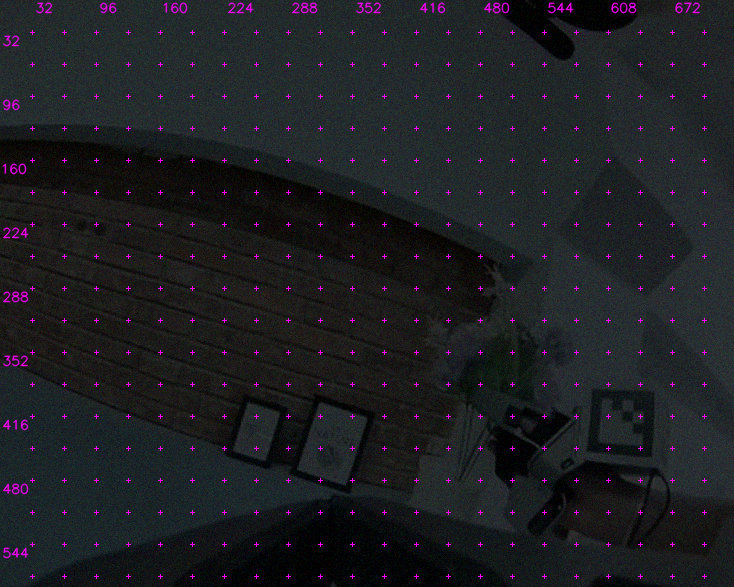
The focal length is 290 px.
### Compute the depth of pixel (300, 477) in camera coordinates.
58.6 cm.

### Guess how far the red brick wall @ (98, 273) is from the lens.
58.9 cm.

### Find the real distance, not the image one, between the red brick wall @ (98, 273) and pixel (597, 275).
127.4 cm.

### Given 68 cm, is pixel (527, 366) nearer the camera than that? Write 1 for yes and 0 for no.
1

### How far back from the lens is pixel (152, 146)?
60.2 cm.

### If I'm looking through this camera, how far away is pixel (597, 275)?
67.0 cm.

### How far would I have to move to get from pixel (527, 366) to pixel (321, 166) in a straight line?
53.6 cm.

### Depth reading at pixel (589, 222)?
62.4 cm.

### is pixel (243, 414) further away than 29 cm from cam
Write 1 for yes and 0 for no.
1

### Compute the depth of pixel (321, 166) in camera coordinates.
60.6 cm.

